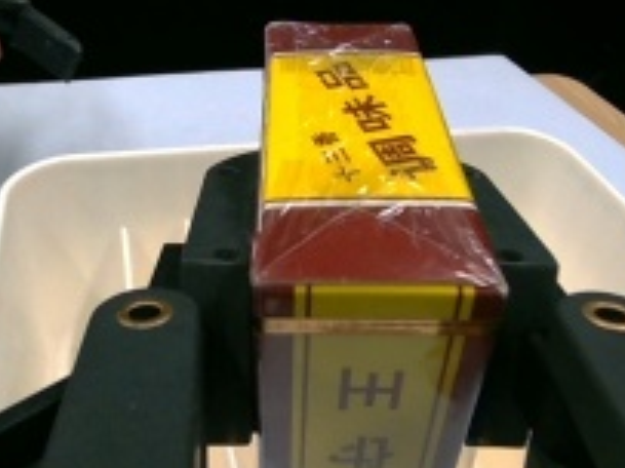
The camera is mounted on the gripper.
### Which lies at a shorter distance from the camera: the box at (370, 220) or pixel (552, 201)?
The box at (370, 220) is the nearer one.

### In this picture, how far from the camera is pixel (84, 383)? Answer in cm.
Close to 6.1 centimeters.

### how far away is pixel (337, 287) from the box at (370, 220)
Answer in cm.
Just about 1.1 centimeters.

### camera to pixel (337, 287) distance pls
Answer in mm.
Maybe 71 millimeters.

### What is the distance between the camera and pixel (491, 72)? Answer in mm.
I'd say 568 millimeters.

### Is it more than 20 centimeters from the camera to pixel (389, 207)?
no

